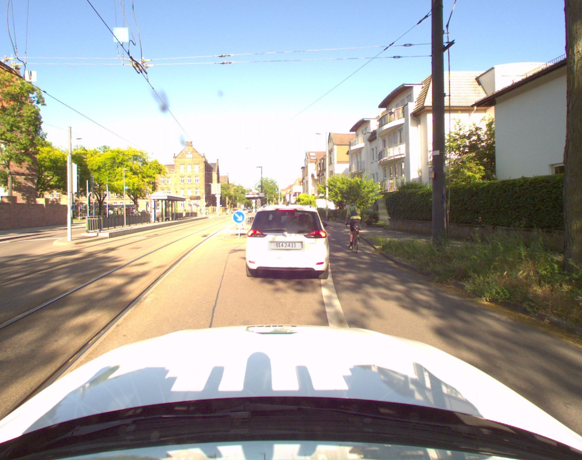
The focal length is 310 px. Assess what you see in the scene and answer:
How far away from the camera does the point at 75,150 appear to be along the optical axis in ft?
207

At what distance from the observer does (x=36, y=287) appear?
20.2 feet

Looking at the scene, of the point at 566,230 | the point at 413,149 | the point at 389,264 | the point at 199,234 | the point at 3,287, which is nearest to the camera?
the point at 566,230

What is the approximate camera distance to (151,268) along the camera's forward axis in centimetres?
813

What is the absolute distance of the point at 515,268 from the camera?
218 inches

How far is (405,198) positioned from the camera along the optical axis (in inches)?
679

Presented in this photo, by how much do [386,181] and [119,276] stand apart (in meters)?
24.9

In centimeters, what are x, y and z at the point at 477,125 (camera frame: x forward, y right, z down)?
(2011, 1163, -651)

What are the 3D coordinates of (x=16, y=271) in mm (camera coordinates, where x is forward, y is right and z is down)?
(7728, -7205, 1088)

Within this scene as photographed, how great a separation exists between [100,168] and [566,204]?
206ft

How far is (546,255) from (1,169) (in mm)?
46467

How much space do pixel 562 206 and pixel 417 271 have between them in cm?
328

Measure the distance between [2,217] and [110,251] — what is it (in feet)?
62.0

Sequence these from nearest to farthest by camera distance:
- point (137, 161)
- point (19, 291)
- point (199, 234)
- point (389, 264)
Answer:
1. point (19, 291)
2. point (389, 264)
3. point (199, 234)
4. point (137, 161)

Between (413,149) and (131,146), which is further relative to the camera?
(131,146)

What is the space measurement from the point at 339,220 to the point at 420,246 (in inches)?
880

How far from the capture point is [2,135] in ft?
93.0

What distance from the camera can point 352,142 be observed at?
122ft

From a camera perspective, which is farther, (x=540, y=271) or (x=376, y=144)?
(x=376, y=144)

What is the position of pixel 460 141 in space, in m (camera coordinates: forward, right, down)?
(18.33, 9.60, -5.06)

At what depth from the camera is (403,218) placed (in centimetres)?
1817

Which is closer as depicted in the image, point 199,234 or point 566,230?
point 566,230

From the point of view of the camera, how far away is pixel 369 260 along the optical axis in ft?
31.7
